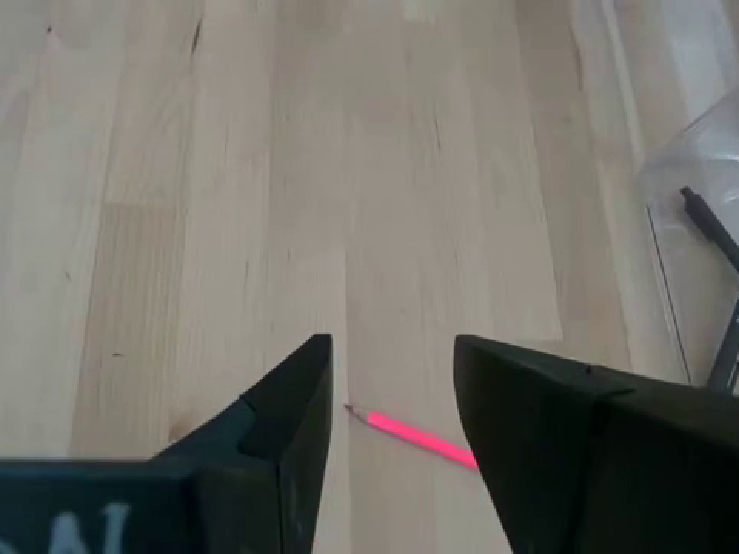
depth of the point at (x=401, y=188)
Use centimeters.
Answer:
33.2
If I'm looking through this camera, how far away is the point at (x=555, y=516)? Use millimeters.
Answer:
69
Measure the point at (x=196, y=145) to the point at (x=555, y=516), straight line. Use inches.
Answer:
11.5
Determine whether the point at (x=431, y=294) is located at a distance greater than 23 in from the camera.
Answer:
No.
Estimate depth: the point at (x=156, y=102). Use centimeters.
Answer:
30.4
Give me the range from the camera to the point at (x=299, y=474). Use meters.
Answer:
0.073
